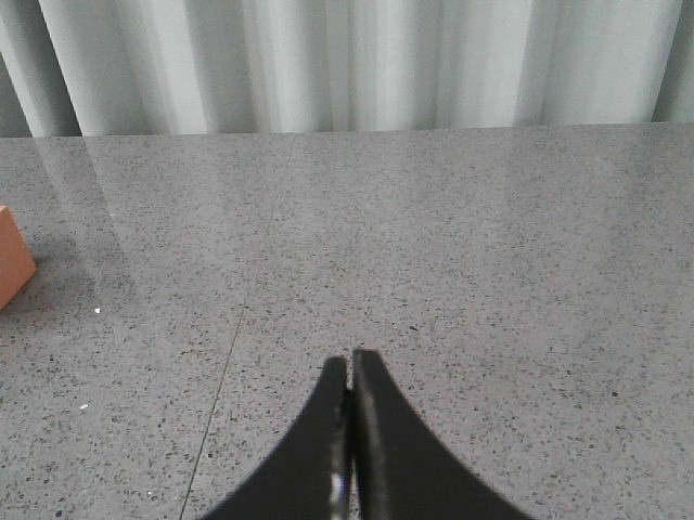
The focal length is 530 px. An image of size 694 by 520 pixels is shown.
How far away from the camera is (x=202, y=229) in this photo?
0.491 meters

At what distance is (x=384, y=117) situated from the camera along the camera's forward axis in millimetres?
668

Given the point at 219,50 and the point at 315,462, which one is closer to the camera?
the point at 315,462

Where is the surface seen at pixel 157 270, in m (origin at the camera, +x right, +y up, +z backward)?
(-0.153, -0.019, -0.440)

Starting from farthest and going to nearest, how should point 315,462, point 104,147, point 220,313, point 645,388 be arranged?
point 104,147 → point 220,313 → point 645,388 → point 315,462

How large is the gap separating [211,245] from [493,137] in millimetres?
365

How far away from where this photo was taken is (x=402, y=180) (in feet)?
1.832

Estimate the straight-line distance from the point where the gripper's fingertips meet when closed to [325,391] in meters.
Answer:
0.023

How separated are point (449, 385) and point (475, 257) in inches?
5.56

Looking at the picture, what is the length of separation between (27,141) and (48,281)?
0.339m

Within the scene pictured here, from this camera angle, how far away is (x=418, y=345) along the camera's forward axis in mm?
358

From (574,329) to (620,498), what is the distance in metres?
0.122

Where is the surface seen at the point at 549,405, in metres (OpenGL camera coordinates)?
(0.120, -0.093, -0.314)

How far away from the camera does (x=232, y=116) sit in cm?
68.8

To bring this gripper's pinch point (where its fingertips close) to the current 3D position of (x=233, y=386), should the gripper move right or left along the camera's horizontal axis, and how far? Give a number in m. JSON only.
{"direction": "left", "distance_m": 0.072}

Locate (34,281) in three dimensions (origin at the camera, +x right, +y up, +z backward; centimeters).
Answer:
(-25.0, -2.7, -43.6)

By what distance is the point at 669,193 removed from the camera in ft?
1.690

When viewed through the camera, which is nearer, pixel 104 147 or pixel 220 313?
pixel 220 313

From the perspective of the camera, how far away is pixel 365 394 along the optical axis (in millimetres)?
93

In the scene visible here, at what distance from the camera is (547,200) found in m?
0.511

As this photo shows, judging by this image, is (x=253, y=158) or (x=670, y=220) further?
(x=253, y=158)

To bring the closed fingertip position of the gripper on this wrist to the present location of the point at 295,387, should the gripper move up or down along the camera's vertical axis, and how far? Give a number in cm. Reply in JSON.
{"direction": "down", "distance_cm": 5.5}

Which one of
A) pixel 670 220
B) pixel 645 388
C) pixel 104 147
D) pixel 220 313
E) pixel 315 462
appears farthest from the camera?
pixel 104 147

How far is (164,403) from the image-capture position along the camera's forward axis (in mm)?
326

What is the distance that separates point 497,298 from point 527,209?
0.460ft

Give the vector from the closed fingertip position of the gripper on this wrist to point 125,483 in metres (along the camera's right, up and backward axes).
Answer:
(-0.118, -0.092, -0.167)

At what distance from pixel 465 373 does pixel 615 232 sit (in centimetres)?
22.2
